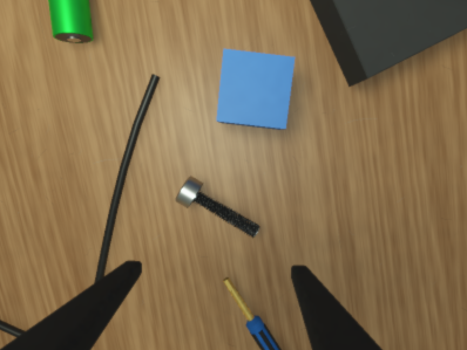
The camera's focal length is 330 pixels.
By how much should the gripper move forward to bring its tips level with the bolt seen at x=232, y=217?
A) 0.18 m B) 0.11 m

B

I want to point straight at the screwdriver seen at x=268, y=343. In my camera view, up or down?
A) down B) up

A

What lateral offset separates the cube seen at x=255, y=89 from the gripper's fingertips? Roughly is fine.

0.02 m right

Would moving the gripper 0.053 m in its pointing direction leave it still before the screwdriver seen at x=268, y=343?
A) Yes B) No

A

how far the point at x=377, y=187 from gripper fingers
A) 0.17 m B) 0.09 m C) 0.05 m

A

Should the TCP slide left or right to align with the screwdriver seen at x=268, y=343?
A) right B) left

A

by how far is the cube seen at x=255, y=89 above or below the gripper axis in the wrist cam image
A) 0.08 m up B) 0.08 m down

A

